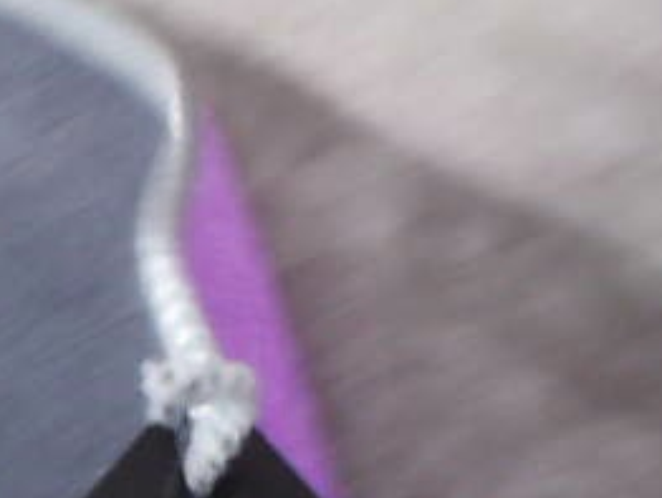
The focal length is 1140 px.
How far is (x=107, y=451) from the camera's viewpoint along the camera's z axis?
17.5 cm

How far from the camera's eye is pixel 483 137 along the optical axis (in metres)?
0.145

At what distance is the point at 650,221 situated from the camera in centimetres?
13.2

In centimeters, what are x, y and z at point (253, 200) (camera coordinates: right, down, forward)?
(-1.1, -0.7, 16.6)

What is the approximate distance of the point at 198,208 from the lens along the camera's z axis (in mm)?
161

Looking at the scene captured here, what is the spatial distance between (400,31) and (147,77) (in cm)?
4.6

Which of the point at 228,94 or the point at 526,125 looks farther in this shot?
the point at 228,94

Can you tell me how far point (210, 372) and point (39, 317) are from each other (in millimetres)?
87

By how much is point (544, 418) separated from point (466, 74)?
4.4 cm

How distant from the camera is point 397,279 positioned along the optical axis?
0.149m

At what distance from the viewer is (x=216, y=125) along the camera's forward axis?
0.564 ft

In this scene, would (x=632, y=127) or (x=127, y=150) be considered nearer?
(x=632, y=127)

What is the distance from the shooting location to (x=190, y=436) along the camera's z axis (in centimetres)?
11.3

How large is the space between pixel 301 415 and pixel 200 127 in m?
0.046

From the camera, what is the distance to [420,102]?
152 millimetres

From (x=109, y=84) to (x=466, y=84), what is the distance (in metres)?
0.067

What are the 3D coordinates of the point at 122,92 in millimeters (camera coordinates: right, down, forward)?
(-34, -26, 186)

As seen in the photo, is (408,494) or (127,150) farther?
(127,150)

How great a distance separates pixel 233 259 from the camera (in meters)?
0.159

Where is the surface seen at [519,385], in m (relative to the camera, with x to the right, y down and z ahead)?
(0.022, 0.016, 0.138)

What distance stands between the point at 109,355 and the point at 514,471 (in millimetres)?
69
